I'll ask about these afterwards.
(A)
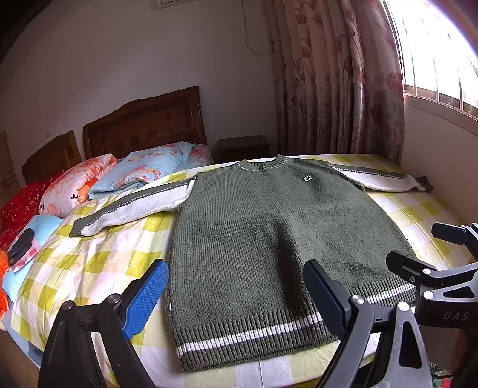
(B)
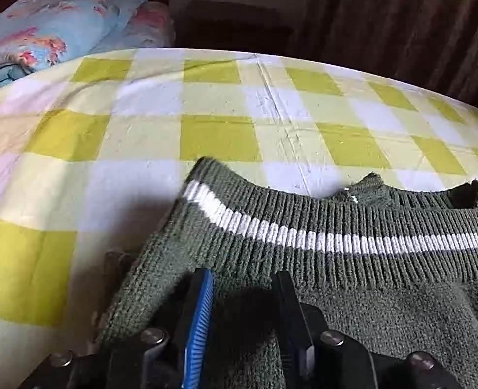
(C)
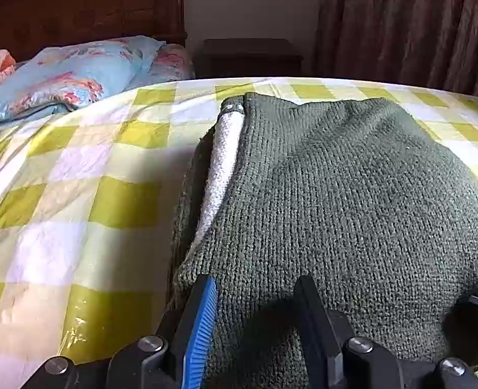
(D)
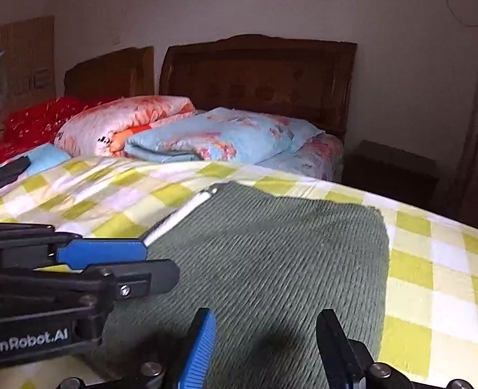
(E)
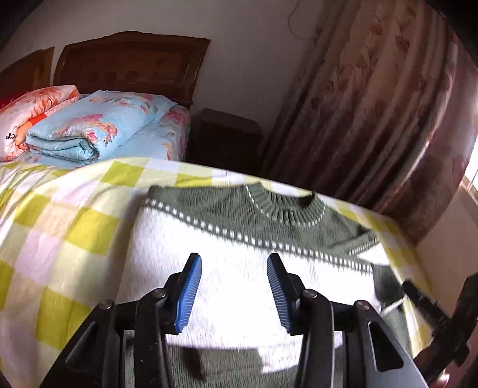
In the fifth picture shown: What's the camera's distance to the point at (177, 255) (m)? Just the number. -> 0.151
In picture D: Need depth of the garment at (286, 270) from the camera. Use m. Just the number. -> 0.179
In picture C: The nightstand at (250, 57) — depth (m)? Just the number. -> 1.407
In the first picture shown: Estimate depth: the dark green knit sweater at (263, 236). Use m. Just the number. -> 0.276
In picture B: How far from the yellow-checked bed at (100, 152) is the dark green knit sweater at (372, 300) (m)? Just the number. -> 0.184
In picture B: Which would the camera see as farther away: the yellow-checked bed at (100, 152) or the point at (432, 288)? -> yellow-checked bed at (100, 152)
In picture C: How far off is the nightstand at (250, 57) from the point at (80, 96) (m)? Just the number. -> 0.944
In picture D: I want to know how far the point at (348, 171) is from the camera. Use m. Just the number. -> 1.413
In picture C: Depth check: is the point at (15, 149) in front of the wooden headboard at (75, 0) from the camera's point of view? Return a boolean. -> True
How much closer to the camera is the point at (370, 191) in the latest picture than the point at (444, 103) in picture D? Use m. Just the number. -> 0.689
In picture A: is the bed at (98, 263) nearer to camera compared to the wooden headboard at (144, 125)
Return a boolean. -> True
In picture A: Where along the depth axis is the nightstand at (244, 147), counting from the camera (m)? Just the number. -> 1.562
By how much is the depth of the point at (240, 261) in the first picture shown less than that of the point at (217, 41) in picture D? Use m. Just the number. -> 1.585
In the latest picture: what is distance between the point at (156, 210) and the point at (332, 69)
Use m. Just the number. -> 1.192
